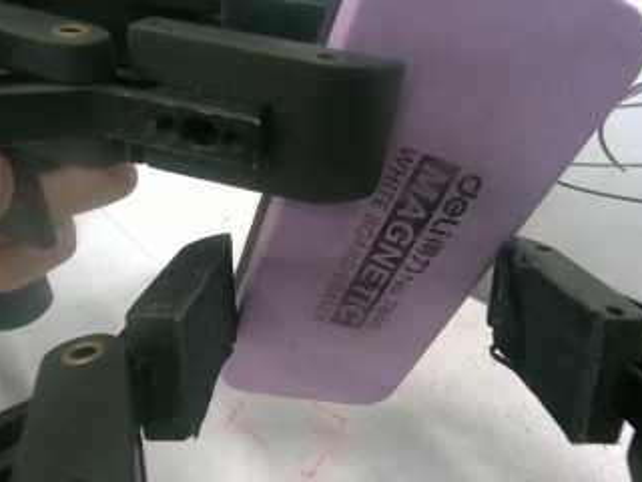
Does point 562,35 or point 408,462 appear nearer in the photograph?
point 562,35

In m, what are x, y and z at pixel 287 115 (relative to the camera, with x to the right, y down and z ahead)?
(-0.006, -0.023, 0.079)

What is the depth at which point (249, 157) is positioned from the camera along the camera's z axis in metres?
0.081

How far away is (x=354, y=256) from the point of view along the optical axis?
11.0 cm

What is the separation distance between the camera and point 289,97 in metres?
0.078

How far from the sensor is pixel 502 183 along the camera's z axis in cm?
8.1

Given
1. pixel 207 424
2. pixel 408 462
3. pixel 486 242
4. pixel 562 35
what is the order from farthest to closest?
pixel 207 424, pixel 408 462, pixel 486 242, pixel 562 35

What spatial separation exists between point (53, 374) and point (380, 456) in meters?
0.122

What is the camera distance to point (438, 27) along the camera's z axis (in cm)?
6.8

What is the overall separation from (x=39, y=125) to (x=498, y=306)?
0.327 feet

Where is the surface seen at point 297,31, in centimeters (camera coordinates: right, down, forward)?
(-0.6, -5.8, 12.0)

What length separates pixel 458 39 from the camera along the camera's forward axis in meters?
0.065

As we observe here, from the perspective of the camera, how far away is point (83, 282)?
27.9cm

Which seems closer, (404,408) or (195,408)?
(195,408)

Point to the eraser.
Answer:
[462,151]

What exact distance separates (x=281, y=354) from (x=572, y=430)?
66 millimetres

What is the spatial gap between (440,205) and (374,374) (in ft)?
0.171

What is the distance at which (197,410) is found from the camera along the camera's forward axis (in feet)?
0.253
